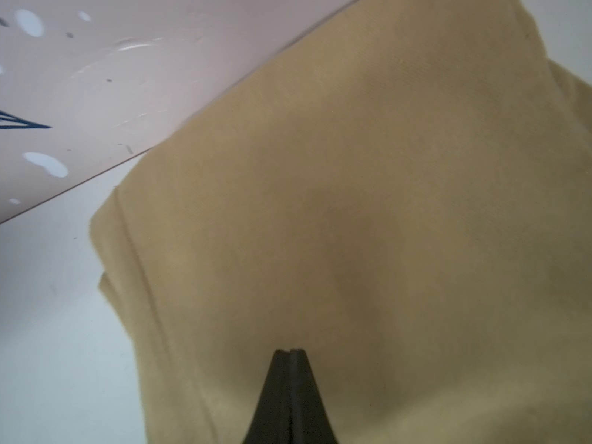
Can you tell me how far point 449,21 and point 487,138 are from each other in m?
0.06

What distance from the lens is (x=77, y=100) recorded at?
0.585ft

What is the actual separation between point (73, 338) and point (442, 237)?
24.3 cm

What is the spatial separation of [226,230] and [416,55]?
125 mm

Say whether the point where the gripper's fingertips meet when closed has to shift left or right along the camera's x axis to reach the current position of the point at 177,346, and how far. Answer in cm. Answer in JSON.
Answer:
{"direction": "left", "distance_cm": 5.3}

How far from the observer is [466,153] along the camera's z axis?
115mm

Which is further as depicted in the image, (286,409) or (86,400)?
(86,400)

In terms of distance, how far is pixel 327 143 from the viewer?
0.13m

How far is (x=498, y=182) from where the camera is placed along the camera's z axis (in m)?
0.11

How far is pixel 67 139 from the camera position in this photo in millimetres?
203

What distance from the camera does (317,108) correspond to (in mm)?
130

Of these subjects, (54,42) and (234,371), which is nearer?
(234,371)

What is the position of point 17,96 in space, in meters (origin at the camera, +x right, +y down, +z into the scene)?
(-0.198, -0.083, 0.166)

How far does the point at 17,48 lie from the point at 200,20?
11.2cm

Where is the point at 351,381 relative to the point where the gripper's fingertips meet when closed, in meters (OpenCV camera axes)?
(0.026, 0.010, 0.008)

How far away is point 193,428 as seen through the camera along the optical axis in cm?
11.3

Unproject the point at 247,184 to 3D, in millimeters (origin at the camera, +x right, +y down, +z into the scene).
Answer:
(-26, -18, 130)

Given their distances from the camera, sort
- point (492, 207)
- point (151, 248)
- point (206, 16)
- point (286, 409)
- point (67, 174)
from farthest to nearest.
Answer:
1. point (67, 174)
2. point (206, 16)
3. point (151, 248)
4. point (492, 207)
5. point (286, 409)

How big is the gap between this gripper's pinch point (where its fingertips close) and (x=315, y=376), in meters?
0.02

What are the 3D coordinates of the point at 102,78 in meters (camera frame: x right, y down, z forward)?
(-0.139, -0.096, 0.170)

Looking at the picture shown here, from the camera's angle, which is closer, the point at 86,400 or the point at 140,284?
the point at 140,284

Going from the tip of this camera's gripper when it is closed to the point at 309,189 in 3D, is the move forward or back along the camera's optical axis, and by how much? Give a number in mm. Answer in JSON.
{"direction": "forward", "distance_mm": 29}

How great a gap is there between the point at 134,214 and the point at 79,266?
9.9 cm

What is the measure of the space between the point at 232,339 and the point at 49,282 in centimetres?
17.8

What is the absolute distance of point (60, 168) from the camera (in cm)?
20.6

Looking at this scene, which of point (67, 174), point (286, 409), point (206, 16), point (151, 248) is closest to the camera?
point (286, 409)

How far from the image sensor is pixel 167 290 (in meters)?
0.12
